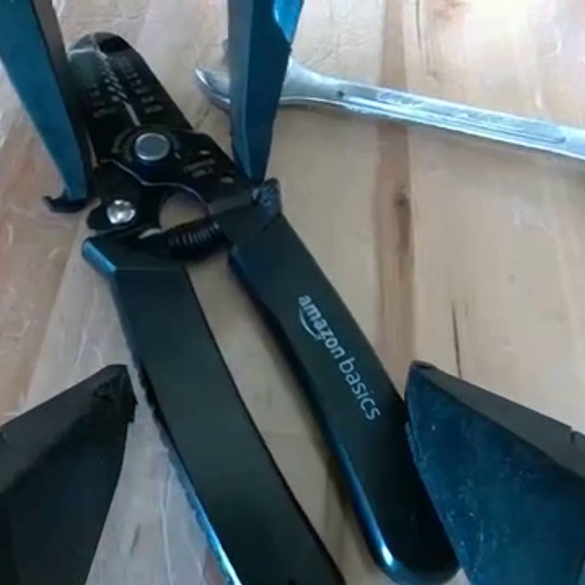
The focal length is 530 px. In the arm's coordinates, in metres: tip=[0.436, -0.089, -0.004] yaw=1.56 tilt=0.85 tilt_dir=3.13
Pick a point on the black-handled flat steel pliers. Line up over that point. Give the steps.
Black-handled flat steel pliers: at (316, 326)
Going straight down, the gripper lands at: (272, 395)
Gap right in the picture ≈ 0.009 m
Gap up in the picture ≈ 0.013 m
Picture right, in the arm's axes = (cos(yaw), sin(yaw)) = (cos(1.56), sin(1.56)) = (0.011, 1.000)
Picture up, in the arm's axes = (-sin(yaw), cos(yaw)) = (-1.000, 0.011)
Move = gap right × picture right + gap up × picture up = 0.009 × (0.011, 1.000) + 0.013 × (-1.000, 0.011) = (-0.013, 0.009) m
Target = tip + move = (0.436, -0.089) + (-0.013, 0.009) = (0.423, -0.080) m
Length of the move = √((-0.013)² + 0.009²) = 0.016 m
Lined up before the move (within 0.02 m)? 0.016 < 0.02, so yes
